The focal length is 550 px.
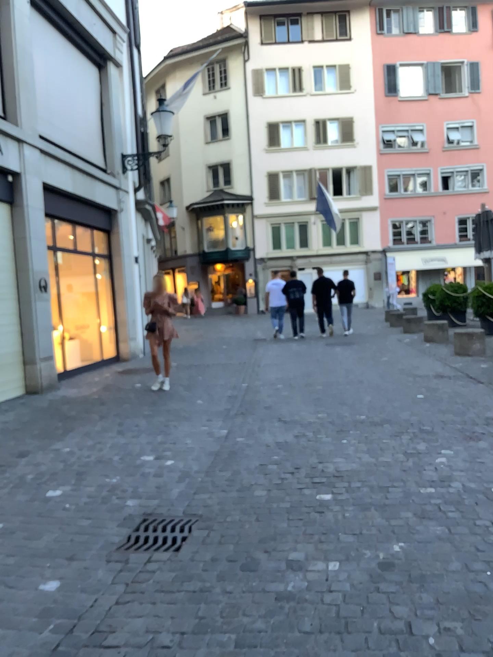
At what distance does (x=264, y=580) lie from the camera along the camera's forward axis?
251 cm

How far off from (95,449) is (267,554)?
2517 millimetres

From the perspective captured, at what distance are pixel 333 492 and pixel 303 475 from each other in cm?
41

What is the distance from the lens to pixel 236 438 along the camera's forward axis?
4.92 metres

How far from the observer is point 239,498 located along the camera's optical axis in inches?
141

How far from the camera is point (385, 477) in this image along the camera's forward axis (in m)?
3.73

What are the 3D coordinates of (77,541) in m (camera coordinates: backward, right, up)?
(-3.09, -0.94, -1.23)

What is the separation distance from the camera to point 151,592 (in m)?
2.49

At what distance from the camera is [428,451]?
13.8 feet

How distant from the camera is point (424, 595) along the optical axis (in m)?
2.30

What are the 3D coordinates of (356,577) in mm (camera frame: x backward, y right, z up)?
(-2475, 501, -1151)

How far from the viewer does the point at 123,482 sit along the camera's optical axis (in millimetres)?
4012

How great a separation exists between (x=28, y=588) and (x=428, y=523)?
2065mm

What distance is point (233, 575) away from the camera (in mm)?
2588

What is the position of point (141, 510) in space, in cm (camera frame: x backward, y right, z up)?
(-349, -66, -120)
